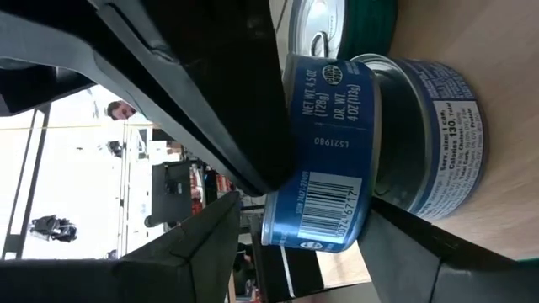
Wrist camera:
Input: how to center the jaws on the matching tin at (x=429, y=144)? left or right, up or down, how much
Give it in cm.
Output: right by 4.8; up by 2.5
Input: How much should the hand move up or down, in its own frame, to line up with the blue-labelled tuna tin at (x=324, y=151)? Give it in cm.
Output: up by 2.8
Input: Lateral offset, tool tip to the blue-labelled tuna tin at (x=324, y=151)? Give it in cm.
Output: right by 0.6
